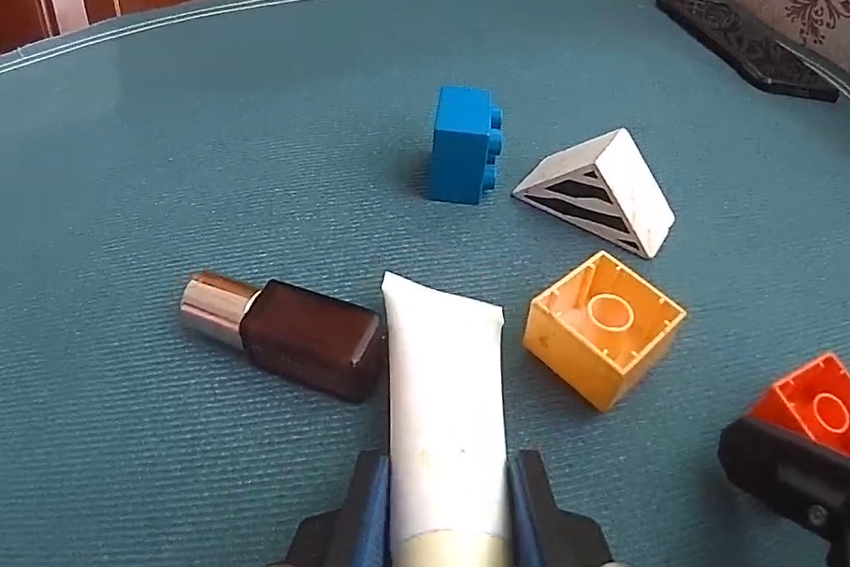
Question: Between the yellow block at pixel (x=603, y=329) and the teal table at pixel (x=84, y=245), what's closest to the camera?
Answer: That would be the yellow block.

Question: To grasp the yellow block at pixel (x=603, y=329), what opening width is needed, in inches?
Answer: Just about 1.3in.

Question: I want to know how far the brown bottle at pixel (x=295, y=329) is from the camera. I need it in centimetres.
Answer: Roughly 14.4cm.

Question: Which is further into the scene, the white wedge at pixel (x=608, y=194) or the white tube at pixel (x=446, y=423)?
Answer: Farther: the white wedge

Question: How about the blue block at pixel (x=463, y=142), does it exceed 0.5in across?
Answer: Yes.

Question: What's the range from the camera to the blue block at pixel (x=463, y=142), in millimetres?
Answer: It's roughly 185mm from the lens.

